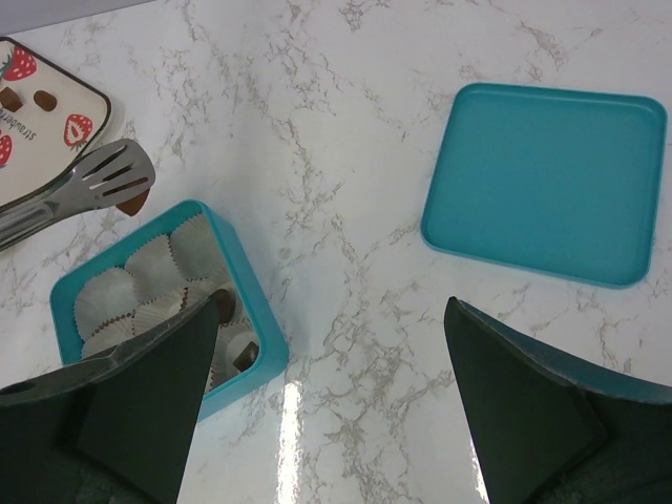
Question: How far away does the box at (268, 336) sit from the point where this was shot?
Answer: 34.7 centimetres

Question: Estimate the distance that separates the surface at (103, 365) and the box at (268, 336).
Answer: 26.4 centimetres

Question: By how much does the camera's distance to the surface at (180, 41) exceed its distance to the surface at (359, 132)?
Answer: 12.6 centimetres

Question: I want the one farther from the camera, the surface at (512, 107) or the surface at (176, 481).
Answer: the surface at (512, 107)

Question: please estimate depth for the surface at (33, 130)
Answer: 58.1 centimetres

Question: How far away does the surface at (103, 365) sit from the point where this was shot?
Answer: 8.8 centimetres

